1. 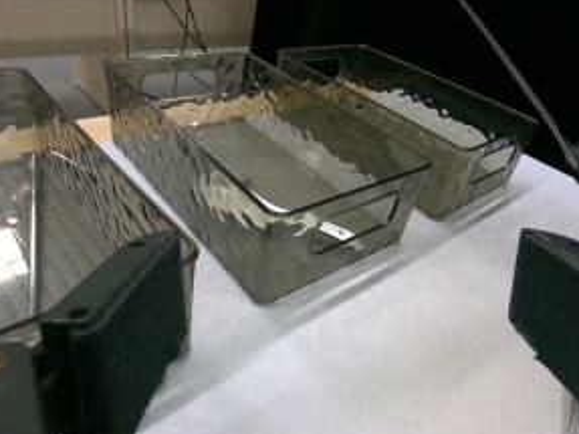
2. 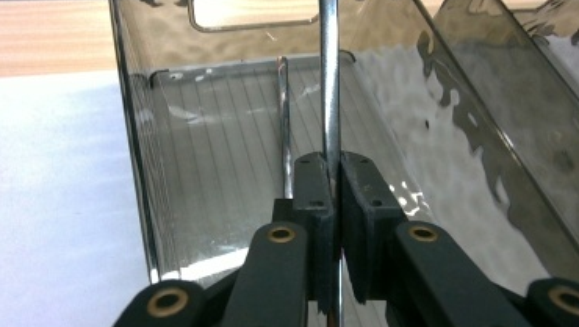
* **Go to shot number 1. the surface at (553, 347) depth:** 3 inches.
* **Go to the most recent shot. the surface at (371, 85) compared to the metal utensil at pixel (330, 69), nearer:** The metal utensil at pixel (330, 69).
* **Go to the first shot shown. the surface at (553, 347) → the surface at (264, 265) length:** 8 inches.
